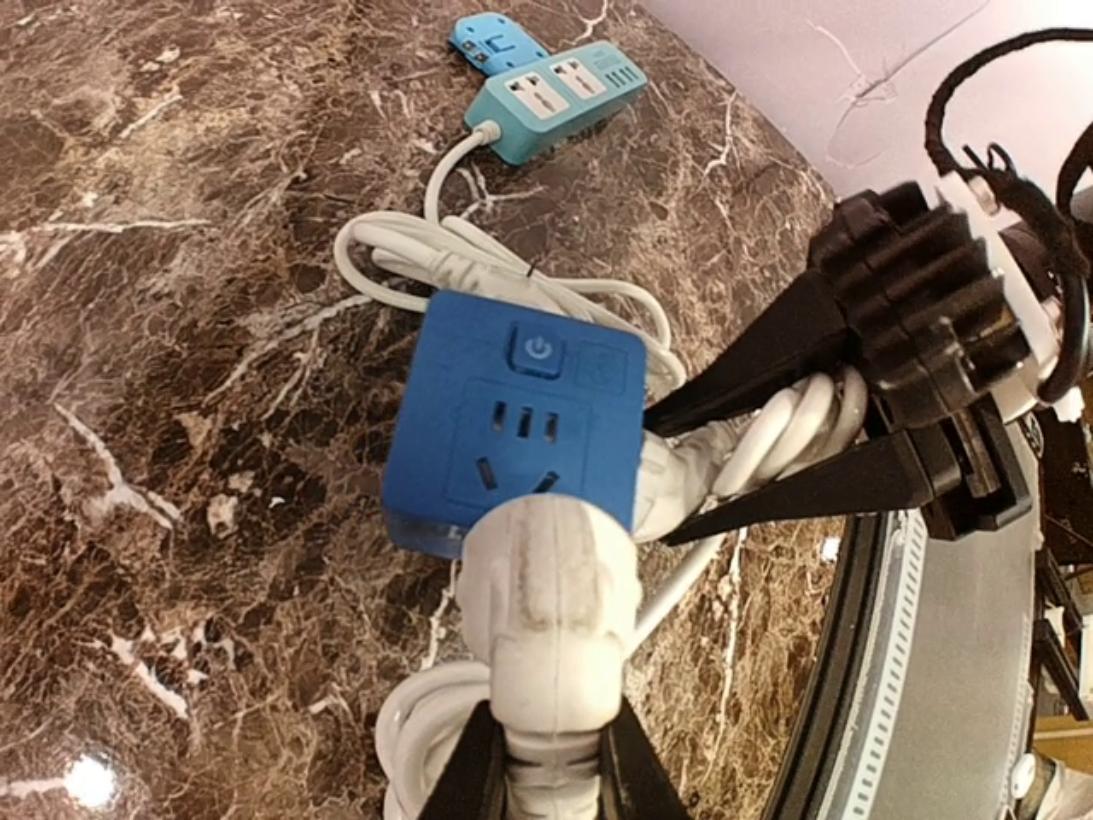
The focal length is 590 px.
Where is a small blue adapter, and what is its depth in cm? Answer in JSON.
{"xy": [521, 400], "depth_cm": 14.1}
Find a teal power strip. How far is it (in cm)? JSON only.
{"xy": [543, 101], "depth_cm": 31.5}
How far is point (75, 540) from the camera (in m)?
0.168
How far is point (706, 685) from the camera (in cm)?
27.9
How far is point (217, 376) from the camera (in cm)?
21.5
